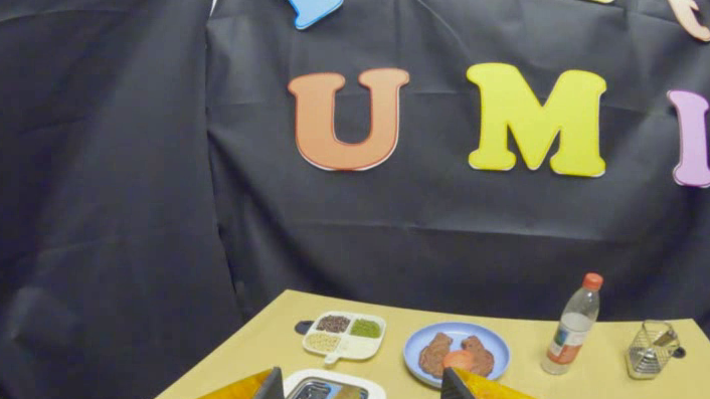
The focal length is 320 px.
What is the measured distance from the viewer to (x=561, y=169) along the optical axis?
2.194 ft

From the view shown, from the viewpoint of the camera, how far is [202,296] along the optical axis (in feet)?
2.735

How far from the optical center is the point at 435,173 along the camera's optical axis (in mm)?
775

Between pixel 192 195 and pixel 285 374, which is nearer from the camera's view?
pixel 285 374

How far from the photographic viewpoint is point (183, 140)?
0.783 meters

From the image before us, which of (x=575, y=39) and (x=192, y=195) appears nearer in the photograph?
(x=575, y=39)

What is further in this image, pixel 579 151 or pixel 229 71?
pixel 229 71

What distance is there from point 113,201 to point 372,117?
682mm

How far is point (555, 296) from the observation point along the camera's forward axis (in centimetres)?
70.3

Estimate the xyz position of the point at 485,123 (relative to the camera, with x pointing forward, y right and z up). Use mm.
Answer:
(718, 309, 218)

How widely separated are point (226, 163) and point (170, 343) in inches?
24.24

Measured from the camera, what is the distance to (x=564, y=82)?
0.619 m

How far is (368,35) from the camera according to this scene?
748mm

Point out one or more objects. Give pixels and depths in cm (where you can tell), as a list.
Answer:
- bottle [573,325]: 39.9 cm
- wire basket [652,350]
- wall [116,168]: 61.7 cm
- divided dish [344,335]: 60.4 cm
- blue plate [455,353]: 50.9 cm

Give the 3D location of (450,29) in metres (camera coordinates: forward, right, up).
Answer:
(0.680, 0.229, 0.499)

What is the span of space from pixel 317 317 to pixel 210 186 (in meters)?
0.515

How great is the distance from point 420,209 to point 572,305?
458 millimetres

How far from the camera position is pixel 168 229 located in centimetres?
75.4
